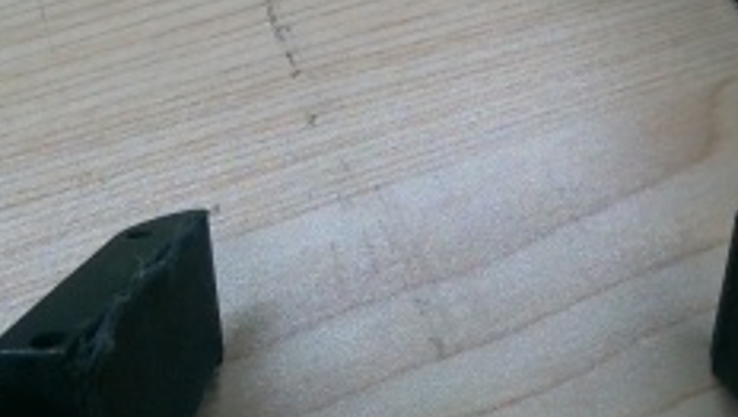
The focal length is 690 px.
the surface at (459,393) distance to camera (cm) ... 10
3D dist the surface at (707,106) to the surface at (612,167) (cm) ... 2
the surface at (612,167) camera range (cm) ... 12
